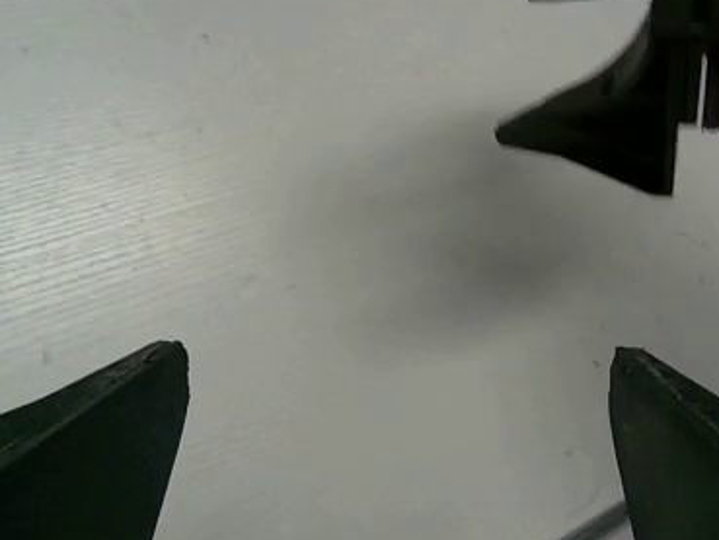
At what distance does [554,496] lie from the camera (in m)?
0.456

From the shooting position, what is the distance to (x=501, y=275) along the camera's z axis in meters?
0.469

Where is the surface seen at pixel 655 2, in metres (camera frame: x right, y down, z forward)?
(0.094, -0.084, 0.234)

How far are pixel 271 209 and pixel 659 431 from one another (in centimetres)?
32.8

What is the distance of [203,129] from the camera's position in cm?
41.6

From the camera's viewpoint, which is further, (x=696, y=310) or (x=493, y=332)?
(x=696, y=310)

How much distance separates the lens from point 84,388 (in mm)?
119

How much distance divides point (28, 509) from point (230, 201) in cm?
32.7

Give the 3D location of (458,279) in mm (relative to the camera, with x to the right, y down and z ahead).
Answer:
(60, 6, 458)

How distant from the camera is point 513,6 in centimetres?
51.1

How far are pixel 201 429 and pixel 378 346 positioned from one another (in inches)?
4.17

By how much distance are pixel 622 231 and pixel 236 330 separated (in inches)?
10.76

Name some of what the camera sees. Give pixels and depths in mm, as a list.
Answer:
- white desk [264,73]: 434 mm

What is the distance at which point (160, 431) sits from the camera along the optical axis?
0.458 feet

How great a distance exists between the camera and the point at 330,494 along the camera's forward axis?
0.406 meters

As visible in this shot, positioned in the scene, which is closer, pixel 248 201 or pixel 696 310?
pixel 248 201

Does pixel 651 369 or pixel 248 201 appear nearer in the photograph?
pixel 651 369

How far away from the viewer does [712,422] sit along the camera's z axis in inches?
3.83
